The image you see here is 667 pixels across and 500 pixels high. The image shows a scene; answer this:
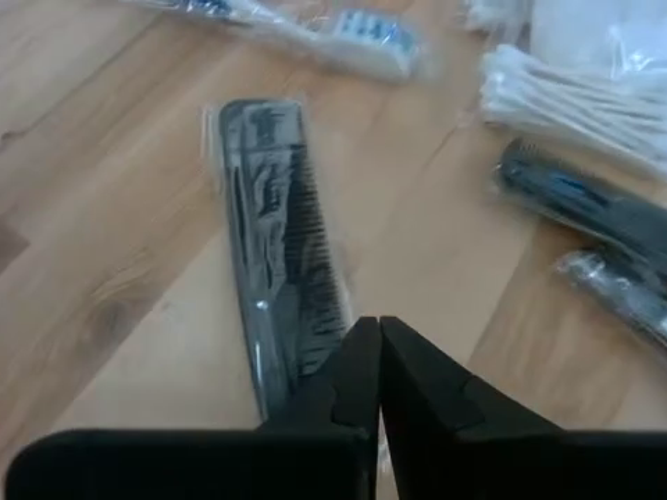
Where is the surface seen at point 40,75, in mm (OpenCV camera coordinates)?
(-105, -63, 163)

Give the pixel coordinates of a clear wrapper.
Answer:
[275, 250]

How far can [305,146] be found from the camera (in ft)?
0.518

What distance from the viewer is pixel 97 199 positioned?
0.479 feet

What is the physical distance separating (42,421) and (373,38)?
0.160 metres

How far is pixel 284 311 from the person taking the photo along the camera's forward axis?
0.134 metres

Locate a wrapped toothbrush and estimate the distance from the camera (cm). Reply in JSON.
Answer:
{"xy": [313, 34], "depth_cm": 17.1}

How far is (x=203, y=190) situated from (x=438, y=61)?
0.106m

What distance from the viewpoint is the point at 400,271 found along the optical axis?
144 millimetres

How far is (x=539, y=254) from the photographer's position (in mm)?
150

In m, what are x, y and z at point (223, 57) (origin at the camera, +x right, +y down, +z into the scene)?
(-0.042, -0.073, 0.172)

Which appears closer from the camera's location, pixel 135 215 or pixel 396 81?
pixel 135 215

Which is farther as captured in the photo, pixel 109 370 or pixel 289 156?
pixel 289 156

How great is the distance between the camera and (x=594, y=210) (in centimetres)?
15.0

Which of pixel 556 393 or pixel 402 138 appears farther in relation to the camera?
pixel 402 138

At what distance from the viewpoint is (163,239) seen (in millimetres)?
142

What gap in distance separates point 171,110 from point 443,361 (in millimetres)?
133

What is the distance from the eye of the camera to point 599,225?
0.147 meters

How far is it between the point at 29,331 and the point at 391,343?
106 millimetres
